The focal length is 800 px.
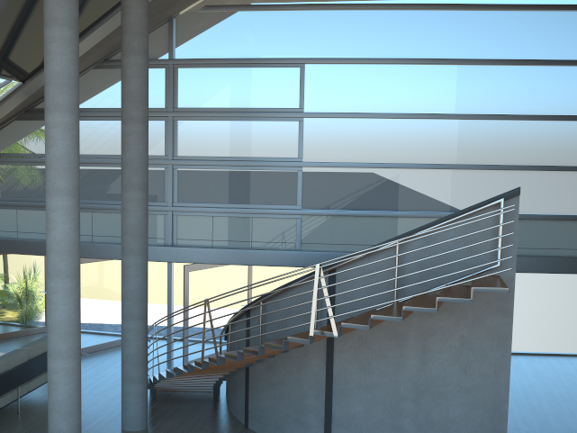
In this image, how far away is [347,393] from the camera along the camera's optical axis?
33.0 ft

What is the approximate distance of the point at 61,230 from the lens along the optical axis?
345 inches

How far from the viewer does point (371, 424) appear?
9.92 m

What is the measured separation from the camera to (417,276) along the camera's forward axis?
31.4ft

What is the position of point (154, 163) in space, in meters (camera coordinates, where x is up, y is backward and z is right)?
(1.01, -15.07, -2.54)

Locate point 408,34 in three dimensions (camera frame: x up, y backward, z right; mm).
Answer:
(3246, -14578, 2131)

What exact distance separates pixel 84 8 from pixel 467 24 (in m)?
6.73

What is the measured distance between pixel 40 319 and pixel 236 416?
7.31 meters

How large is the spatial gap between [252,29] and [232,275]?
4.78 m

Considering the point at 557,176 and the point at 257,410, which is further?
the point at 557,176

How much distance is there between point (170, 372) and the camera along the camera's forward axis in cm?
1077

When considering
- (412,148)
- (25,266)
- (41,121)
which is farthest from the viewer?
(25,266)

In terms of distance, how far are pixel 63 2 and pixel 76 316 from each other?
3.47m

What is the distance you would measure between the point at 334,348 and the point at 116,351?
7209 mm

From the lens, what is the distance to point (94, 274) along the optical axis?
51.9 ft

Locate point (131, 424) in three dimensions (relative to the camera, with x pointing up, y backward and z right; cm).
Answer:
(-299, -1125, -225)

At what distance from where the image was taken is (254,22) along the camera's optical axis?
14708 millimetres

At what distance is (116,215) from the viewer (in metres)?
15.3

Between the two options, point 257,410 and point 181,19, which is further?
point 181,19

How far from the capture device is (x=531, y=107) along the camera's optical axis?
14662 mm

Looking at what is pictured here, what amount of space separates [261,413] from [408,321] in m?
2.85

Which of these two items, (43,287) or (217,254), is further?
(43,287)

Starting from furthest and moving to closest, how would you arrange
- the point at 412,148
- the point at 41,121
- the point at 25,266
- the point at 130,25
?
the point at 25,266, the point at 41,121, the point at 412,148, the point at 130,25
